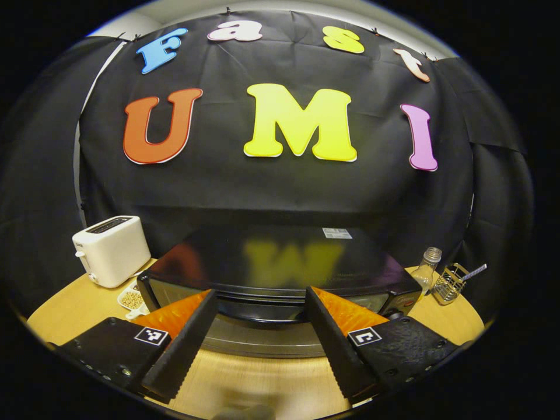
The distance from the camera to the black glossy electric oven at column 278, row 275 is 18 centimeters.
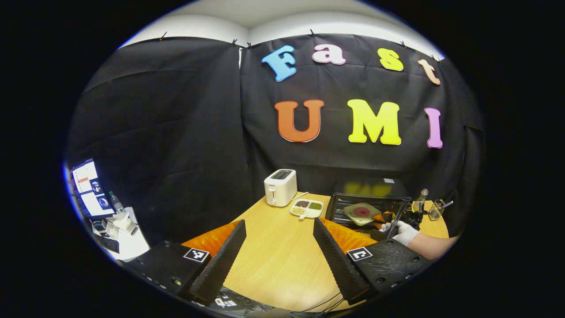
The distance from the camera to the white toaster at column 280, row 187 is 66 centimeters.
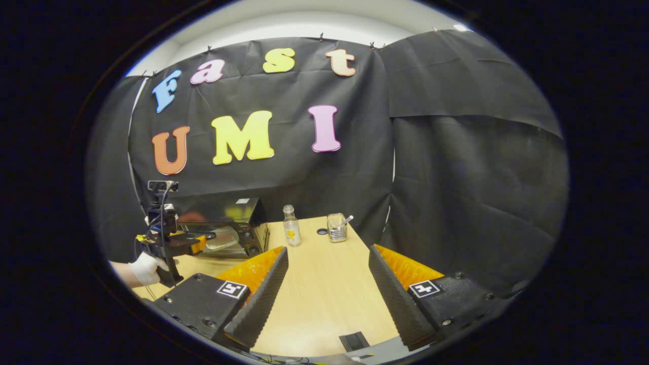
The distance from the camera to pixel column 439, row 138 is 59 centimeters.
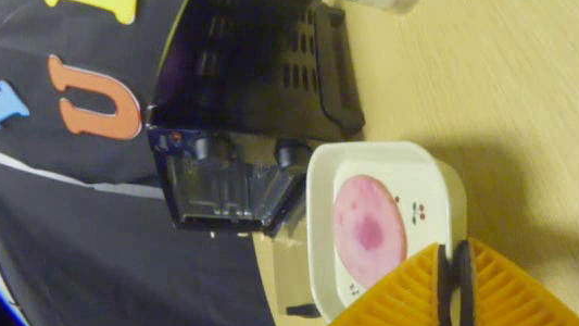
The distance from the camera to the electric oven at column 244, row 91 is 25 centimeters.
